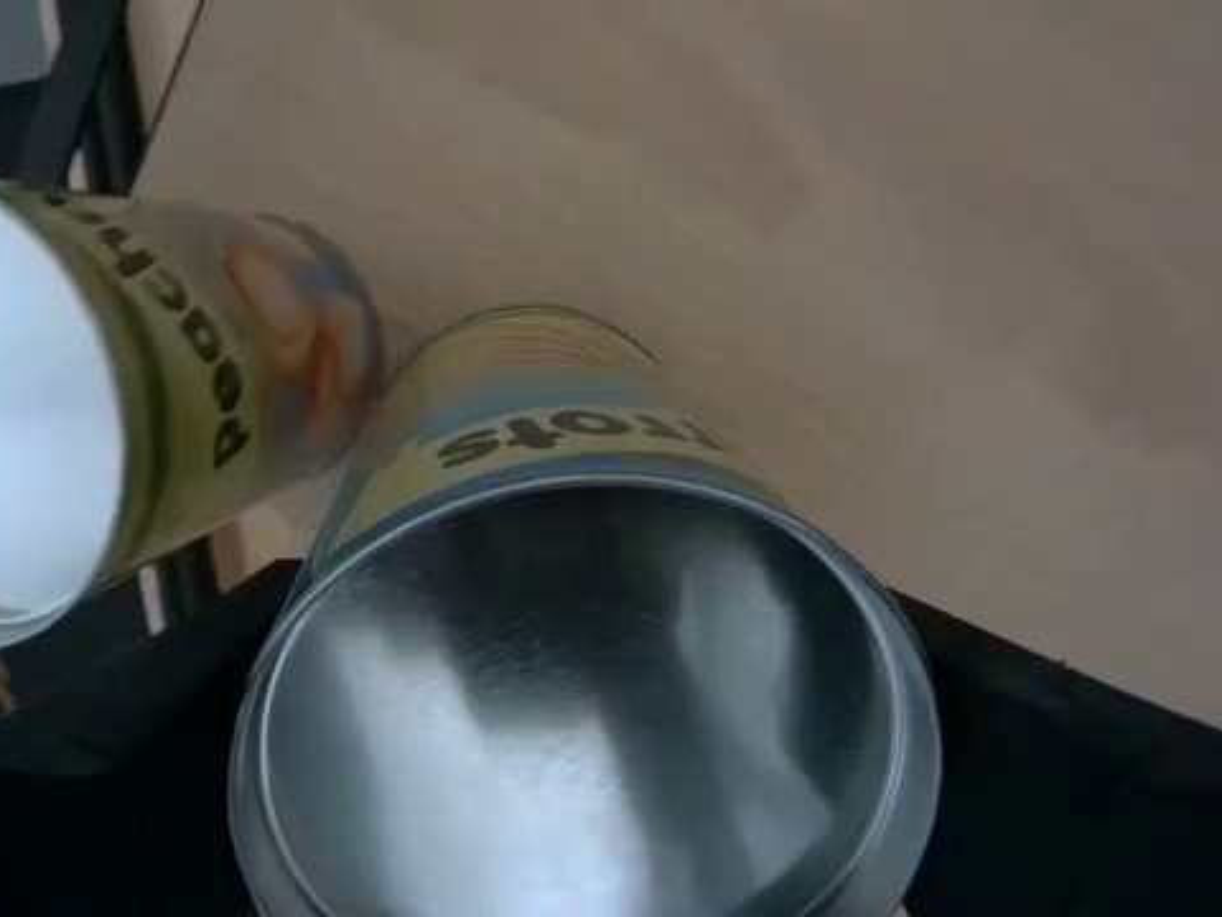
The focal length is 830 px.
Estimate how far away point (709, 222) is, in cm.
17.2
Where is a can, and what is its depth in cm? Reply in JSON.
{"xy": [586, 714], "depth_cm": 8.1}
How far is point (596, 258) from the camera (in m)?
0.177
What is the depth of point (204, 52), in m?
0.184
